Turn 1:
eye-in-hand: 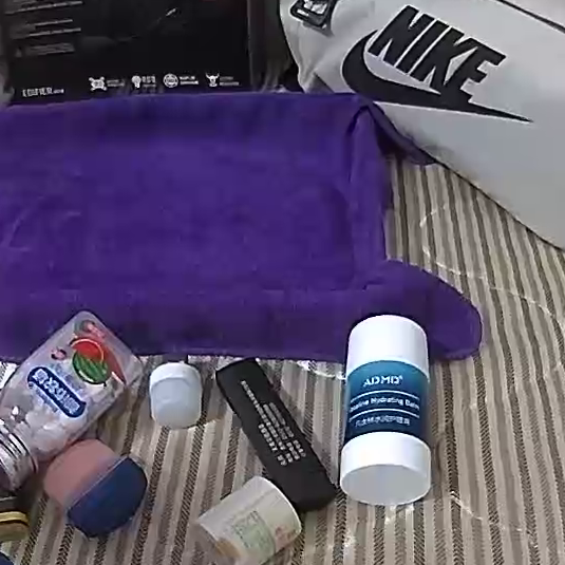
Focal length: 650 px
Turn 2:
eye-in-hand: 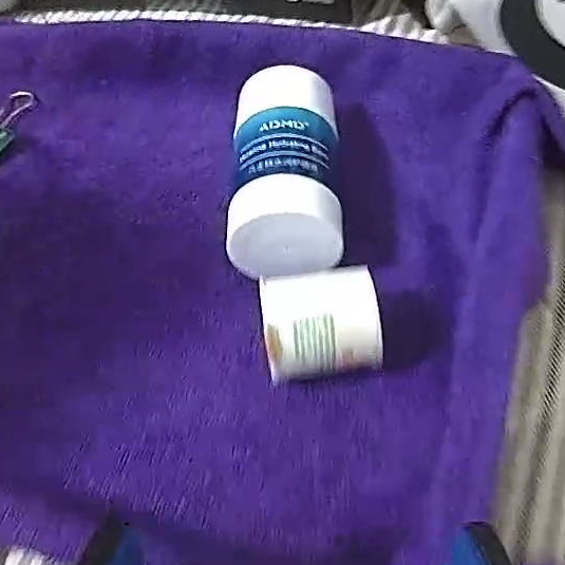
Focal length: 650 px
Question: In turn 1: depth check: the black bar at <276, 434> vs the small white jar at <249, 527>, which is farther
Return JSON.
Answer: {"answer": "black bar"}

